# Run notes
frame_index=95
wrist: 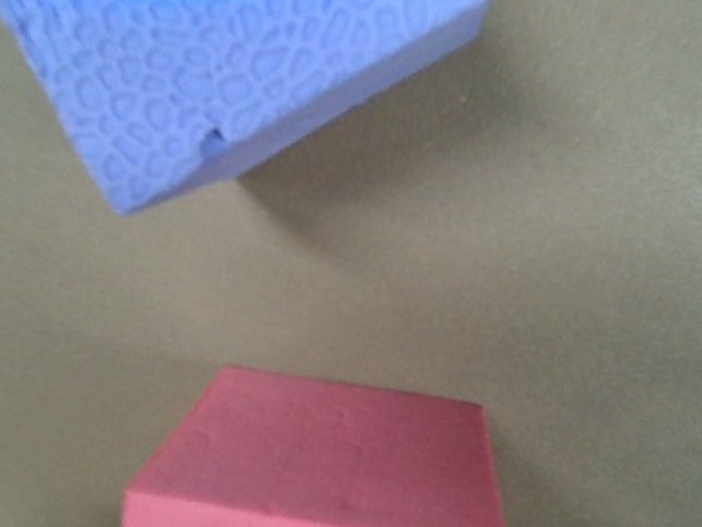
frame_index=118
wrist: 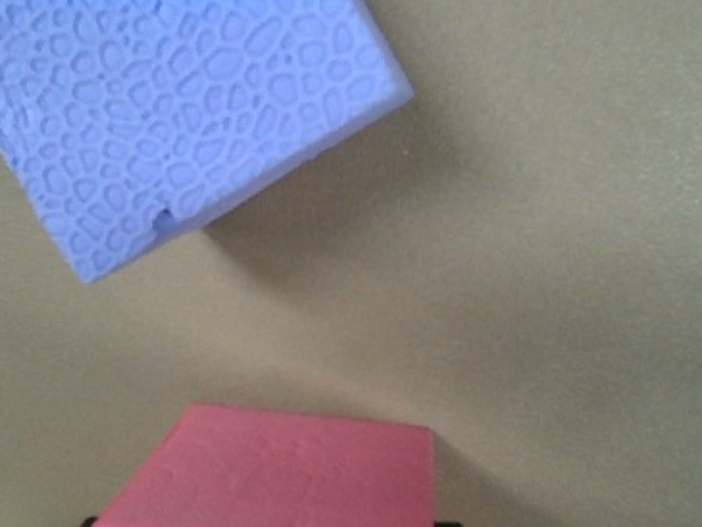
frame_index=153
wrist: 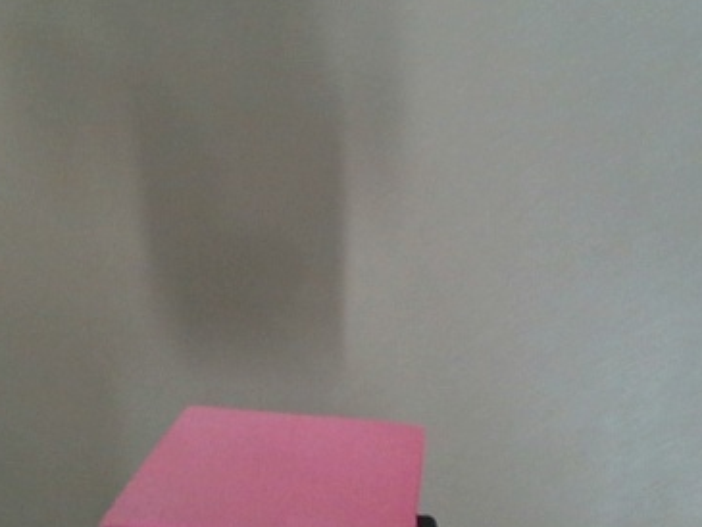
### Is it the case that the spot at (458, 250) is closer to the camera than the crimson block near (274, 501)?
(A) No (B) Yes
A

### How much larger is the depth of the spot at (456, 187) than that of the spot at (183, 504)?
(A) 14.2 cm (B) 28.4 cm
A

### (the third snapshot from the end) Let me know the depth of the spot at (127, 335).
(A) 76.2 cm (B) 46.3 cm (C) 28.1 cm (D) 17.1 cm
D

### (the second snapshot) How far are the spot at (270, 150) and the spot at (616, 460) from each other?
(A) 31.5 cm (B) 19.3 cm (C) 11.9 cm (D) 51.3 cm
C

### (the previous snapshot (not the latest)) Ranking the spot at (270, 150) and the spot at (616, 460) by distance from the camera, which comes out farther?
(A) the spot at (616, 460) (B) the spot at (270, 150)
A

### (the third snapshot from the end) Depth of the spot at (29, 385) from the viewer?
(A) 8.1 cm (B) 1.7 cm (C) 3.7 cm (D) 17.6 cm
D

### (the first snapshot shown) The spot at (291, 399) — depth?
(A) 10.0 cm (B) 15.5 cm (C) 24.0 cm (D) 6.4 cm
B

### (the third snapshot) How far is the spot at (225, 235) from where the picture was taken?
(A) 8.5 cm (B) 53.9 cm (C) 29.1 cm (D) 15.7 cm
C

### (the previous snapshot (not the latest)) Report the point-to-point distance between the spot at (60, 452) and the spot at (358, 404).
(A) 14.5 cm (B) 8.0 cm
B

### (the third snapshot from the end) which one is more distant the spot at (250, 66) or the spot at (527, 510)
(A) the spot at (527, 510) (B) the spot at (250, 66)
A

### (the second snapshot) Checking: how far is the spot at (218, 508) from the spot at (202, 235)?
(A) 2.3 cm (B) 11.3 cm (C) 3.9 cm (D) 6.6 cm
D

